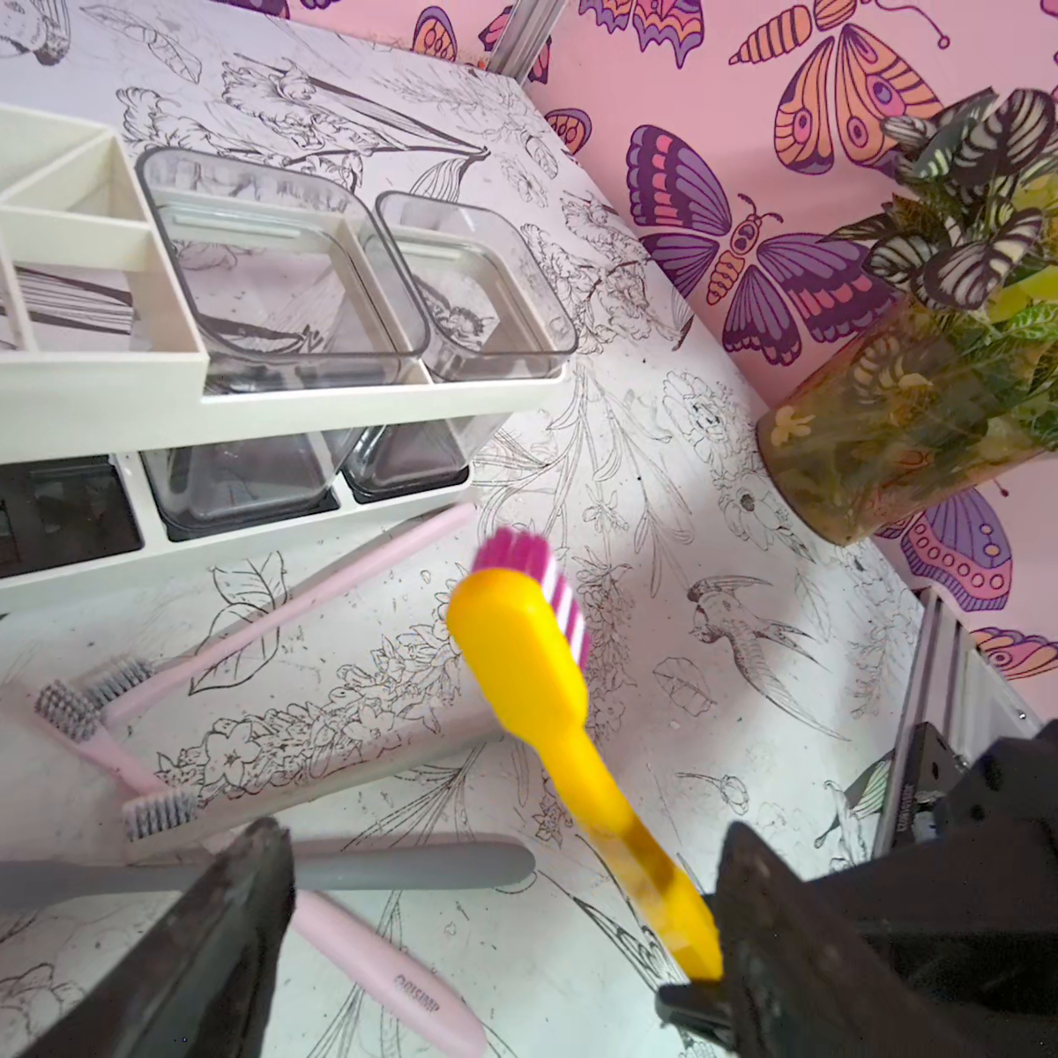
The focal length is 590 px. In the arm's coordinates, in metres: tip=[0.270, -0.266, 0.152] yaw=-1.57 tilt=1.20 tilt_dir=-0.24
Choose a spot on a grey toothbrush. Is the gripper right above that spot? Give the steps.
Grey toothbrush: at (483, 865)
Spot straight below the gripper: (280, 932)
Error right in the image ≈ 0.073 m
Error up in the image ≈ 0.023 m
Image right, in the arm's axes = (cos(yaw), sin(yaw)) = (cos(-1.57), sin(-1.57)) = (0.001, -1.000)
Image up, in the arm's axes = (-sin(yaw), cos(yaw)) = (1.000, 0.001)
Move = error right * image right + error up * image up = 0.073 * (0.001, -1.000) + 0.023 * (1.000, 0.001) = (0.023, -0.073) m
New position = tip + move = (0.270, -0.266) + (0.023, -0.073) = (0.293, -0.339) m
Length of the move = sqrt(0.023^2 + (-0.073)^2) = 0.077 m
Lined up (within 0.02 m)? 0.077 >= 0.02, so no
